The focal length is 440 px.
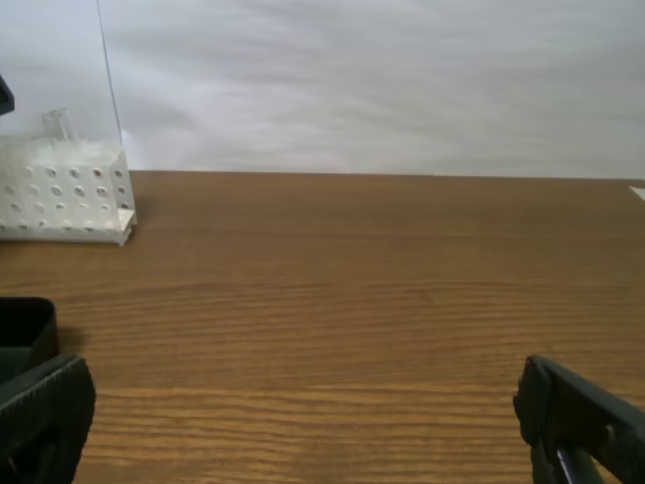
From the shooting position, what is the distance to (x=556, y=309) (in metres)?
0.41

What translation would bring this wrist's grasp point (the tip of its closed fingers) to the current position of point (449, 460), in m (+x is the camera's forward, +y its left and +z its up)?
(0.172, -0.082, -0.103)

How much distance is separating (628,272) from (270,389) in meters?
0.40

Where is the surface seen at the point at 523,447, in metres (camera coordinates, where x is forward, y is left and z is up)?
(0.283, -0.128, -0.131)

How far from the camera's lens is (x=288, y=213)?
20.98 inches

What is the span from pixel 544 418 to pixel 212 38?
562 millimetres

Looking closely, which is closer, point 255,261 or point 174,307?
point 174,307

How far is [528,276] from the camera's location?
451 mm

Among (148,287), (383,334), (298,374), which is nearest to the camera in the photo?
(298,374)

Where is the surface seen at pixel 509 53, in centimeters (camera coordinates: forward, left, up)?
(58.1, -24.2, 24.5)

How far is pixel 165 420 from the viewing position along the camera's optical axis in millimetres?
278

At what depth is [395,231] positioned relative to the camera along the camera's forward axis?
51.1 cm

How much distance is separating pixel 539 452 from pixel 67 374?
0.10 metres

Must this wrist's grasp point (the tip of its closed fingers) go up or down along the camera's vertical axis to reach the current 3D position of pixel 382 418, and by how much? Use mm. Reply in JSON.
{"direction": "down", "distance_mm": 86}

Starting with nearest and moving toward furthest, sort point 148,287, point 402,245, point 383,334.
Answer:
point 383,334, point 148,287, point 402,245

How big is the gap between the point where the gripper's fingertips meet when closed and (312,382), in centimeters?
22.7

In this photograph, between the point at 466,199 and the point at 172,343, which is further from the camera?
the point at 466,199

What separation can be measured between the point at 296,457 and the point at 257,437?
1.10 inches

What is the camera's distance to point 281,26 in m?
0.54

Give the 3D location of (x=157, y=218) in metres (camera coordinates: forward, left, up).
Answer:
(0.501, 0.191, 0.027)

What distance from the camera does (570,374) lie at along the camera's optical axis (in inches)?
3.44

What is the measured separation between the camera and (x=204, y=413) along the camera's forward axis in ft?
0.93

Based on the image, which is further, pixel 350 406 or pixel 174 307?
pixel 174 307

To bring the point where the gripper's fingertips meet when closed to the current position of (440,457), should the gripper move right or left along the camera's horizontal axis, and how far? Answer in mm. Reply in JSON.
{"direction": "right", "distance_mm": 76}

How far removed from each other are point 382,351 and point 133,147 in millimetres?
452

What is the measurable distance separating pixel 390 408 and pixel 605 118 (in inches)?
22.51

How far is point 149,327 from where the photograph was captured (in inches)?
13.76
